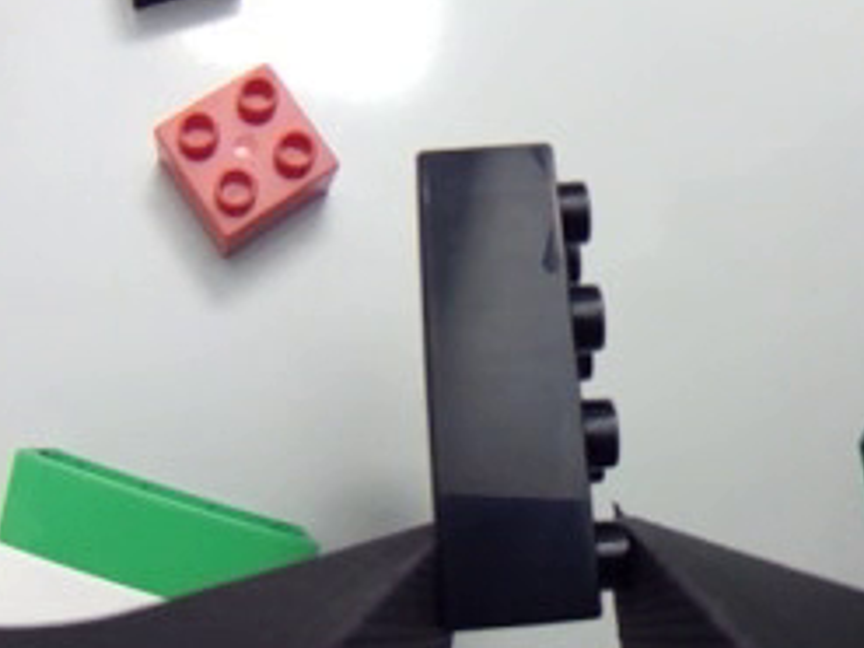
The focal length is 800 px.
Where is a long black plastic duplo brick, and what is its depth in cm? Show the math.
Position in the image: (505, 366)
Edge pixels: (508, 145), (532, 624)
Apparent size = sqrt((532 - 508)**2 + (624 - 145)**2) = 480 px
Physical size ~ 7.1 cm
Depth = focal length * physical size / apparent size = 800 * 7.1 / 480 = 11.8 cm
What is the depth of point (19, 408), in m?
0.154
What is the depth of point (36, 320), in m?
0.159
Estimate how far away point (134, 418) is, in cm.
16.5
